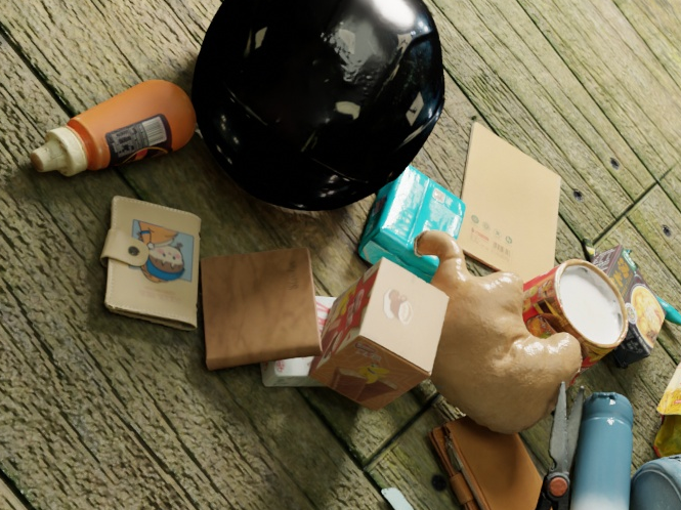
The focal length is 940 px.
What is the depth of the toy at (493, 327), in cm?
94.6
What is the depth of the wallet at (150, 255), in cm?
82.5
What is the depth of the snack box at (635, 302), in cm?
116.8
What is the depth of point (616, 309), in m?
1.20
